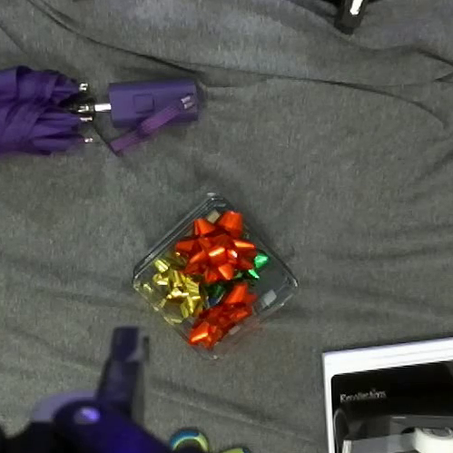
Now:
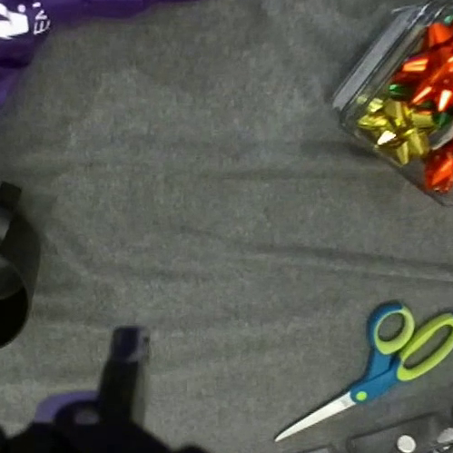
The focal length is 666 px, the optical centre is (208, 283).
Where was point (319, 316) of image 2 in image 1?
hidden
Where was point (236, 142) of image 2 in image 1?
[70, 269]
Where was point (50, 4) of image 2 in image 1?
out of view
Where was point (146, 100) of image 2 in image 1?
out of view
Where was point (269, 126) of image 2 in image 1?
[99, 261]
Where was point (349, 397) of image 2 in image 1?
out of view
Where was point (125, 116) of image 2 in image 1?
out of view
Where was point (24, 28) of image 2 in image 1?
out of view
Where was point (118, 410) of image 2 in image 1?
on the gripper
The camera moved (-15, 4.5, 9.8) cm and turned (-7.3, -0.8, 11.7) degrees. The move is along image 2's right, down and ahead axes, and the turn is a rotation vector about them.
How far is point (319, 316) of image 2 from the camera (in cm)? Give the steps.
Match in image 1: hidden, so can't triangulate
Depth by eye ≈ 59.8 cm
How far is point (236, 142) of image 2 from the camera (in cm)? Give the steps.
Match in image 1: (70, 269)
Lens distortion: small
Without the rotation = (70, 269) rotated by (7.3, 0.8, -11.7) degrees = (70, 212)
Disparity in x = 70 - 236 = -166 px
Pixels from centre = 70 - 208 = -138 px
Depth = (focal length * move right - pixels from centre * move ahead) / disparity = (666 * (-15) - (-138) * 9.8) / (-166) = (-9990 - (-1352.4)) / (-166) = -8637.6 / (-166) = 52.0 cm
